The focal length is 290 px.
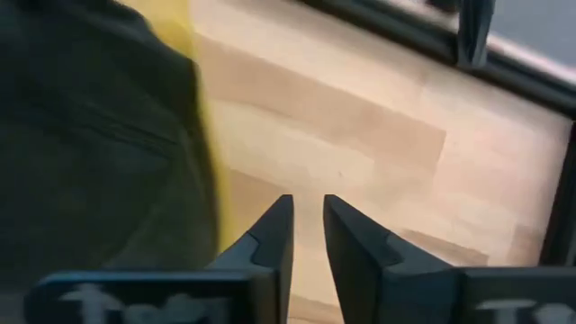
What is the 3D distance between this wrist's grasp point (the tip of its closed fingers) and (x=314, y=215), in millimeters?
126

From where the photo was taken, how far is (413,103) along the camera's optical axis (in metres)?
0.248

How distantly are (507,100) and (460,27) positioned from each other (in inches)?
3.31

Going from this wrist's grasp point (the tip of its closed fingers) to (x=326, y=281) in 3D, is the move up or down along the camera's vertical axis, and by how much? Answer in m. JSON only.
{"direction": "down", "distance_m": 0.075}

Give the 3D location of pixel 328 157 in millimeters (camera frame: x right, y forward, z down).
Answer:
(33, 237, -4)

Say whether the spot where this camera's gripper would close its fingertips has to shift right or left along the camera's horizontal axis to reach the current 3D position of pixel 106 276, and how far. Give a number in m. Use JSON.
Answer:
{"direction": "left", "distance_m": 0.032}

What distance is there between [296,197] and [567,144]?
256mm

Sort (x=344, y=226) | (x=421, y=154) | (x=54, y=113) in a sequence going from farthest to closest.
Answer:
(x=421, y=154) > (x=54, y=113) > (x=344, y=226)

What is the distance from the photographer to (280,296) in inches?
2.55

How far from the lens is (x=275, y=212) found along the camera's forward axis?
0.088 meters

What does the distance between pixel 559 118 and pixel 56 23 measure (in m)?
0.422

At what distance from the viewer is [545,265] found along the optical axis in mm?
250

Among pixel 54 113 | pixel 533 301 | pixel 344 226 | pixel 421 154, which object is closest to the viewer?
pixel 533 301

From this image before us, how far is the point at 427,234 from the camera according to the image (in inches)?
9.63

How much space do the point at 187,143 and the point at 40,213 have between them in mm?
113

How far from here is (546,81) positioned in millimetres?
256

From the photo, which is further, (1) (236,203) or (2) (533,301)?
(1) (236,203)

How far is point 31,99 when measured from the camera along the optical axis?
0.204 metres

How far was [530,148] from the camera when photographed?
261 millimetres

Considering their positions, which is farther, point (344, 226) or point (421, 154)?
point (421, 154)

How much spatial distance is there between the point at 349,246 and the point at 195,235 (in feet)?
0.555

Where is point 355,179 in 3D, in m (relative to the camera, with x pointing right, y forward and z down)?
(0.055, 0.238, 0.013)

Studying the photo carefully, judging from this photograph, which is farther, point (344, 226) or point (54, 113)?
point (54, 113)

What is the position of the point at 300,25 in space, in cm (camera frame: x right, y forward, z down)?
(1.0, 23.9, -11.3)

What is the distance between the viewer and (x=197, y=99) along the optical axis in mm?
225

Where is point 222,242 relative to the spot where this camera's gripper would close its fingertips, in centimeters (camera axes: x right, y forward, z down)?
(-6.0, 11.3, 4.2)

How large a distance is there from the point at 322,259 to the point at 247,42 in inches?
7.19
